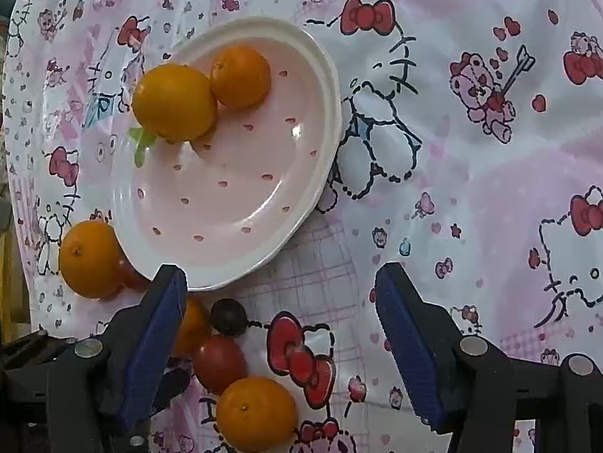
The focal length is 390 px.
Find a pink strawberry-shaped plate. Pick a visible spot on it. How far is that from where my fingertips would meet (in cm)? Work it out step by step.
Where the fingertips would meet: pixel (283, 280), depth ~ 12.9 cm
Pink strawberry-shaped plate: pixel (213, 207), depth ~ 26.6 cm
Ahead = object depth - fingertip depth = 26.6 - 12.9 = 13.7 cm
Right of the fingertips ~ -4.7 cm
Down from the fingertips ~ -1.3 cm
Straight-line distance = sqrt(ahead**2 + right**2 + down**2) = sqrt(13.7**2 + (-4.7)**2 + (-1.3)**2) = 14.5 cm
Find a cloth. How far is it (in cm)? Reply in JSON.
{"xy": [570, 145], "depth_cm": 15.3}
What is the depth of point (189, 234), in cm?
26.6
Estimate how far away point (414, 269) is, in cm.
17.4
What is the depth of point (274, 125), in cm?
25.9
